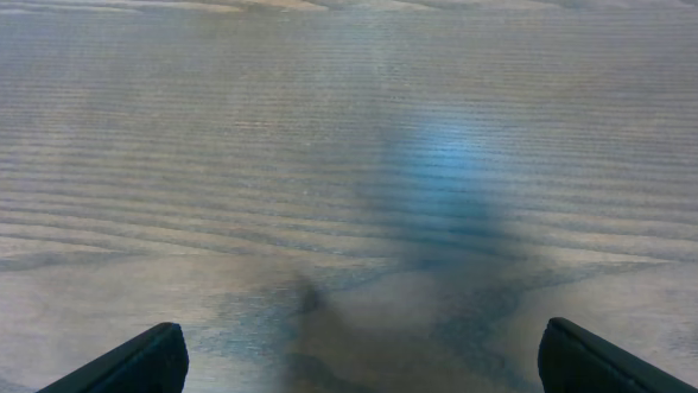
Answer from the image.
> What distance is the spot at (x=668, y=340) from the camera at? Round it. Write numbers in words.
sixteen centimetres
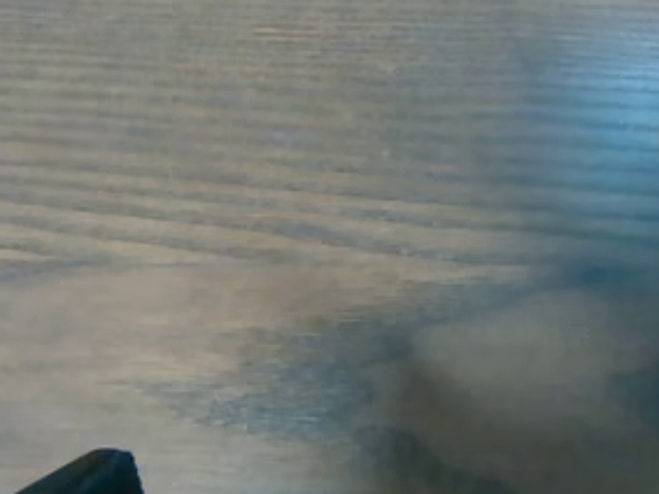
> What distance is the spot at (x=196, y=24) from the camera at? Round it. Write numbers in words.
twenty-six centimetres
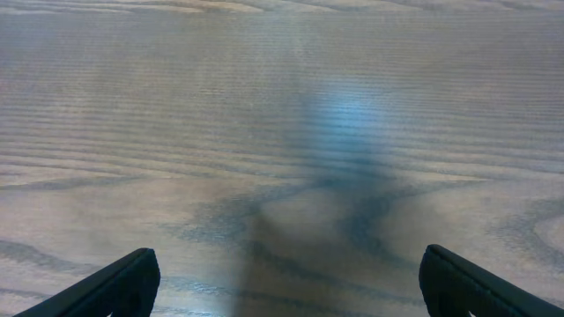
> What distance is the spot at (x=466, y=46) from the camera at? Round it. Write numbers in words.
twenty-six centimetres
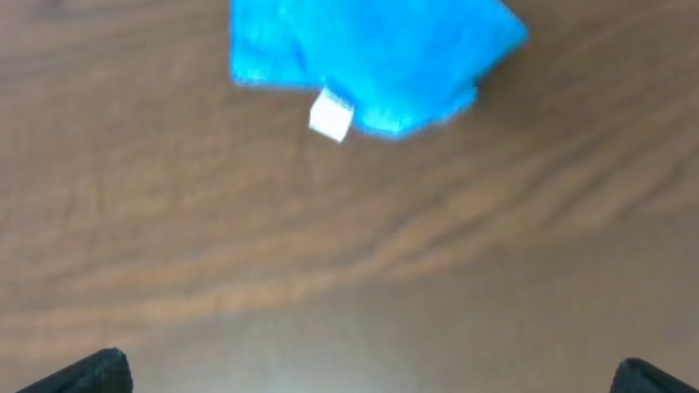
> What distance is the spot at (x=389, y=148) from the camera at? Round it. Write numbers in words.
thirty-one centimetres
